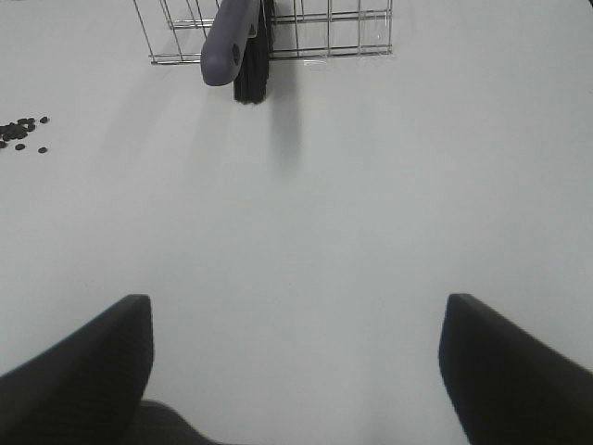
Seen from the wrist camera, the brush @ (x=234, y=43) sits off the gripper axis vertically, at 6 cm up.
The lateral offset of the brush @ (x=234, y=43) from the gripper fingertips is 4 cm to the left.
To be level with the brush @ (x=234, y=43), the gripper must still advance 28 cm.
